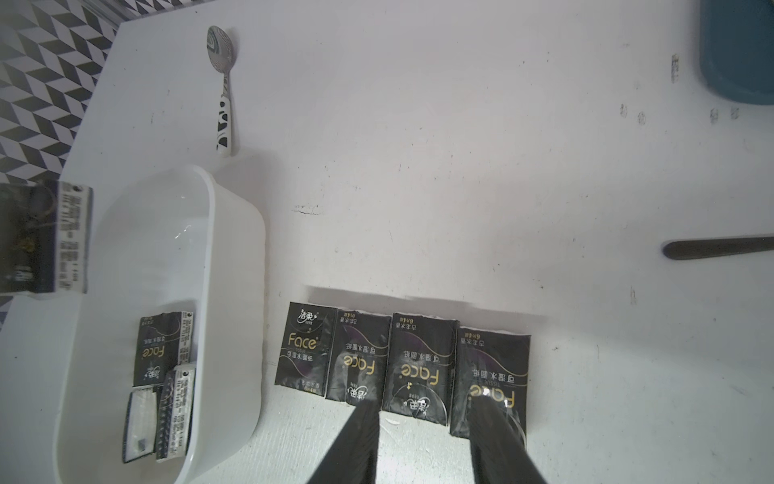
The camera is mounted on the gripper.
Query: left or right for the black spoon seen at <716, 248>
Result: Right, I think.
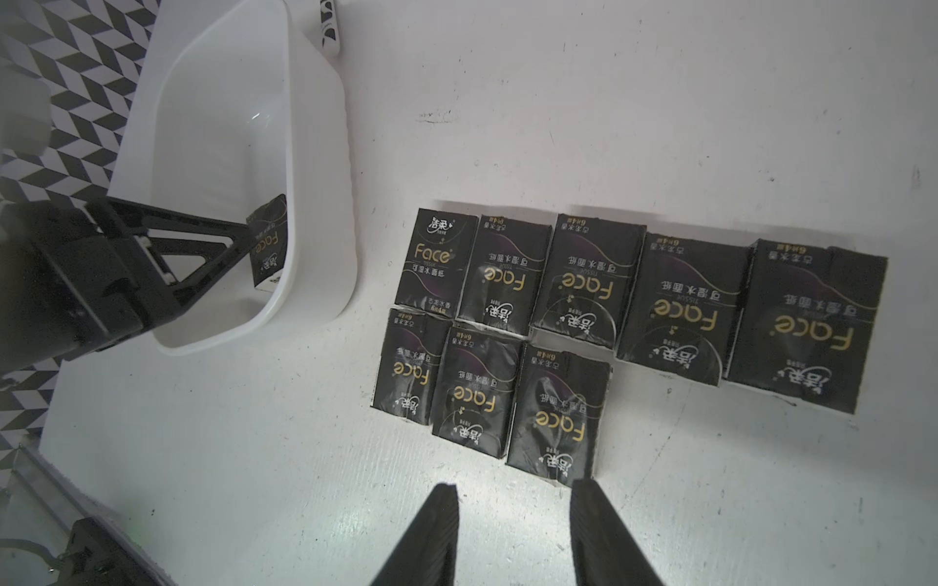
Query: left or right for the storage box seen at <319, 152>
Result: Left, I think.
